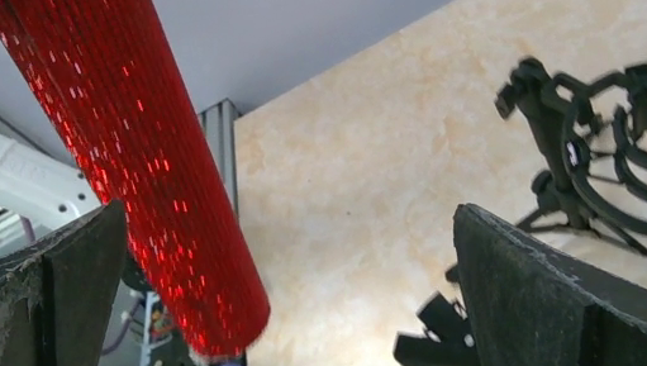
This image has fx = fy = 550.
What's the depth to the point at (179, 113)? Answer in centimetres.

15.4 centimetres

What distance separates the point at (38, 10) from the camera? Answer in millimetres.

117 millimetres

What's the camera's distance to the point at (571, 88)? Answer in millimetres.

307 millimetres

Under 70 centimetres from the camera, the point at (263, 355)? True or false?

True

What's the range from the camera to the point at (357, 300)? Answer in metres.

0.519 metres

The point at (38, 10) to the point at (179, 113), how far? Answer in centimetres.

4.7 centimetres

